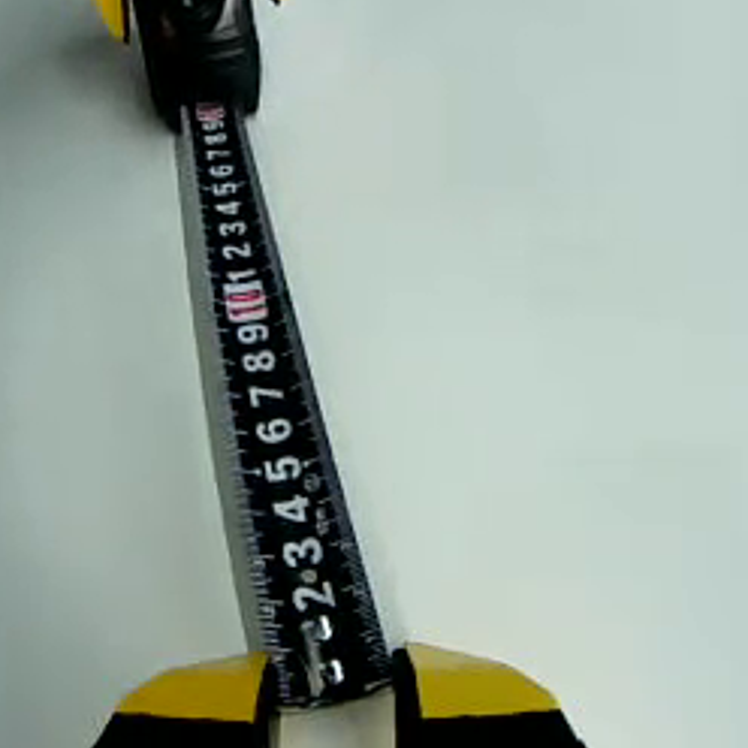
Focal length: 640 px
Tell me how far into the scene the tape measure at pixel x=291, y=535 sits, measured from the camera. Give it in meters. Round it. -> 0.13 m, roughly.
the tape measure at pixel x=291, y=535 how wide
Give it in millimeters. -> It's about 25 mm across.
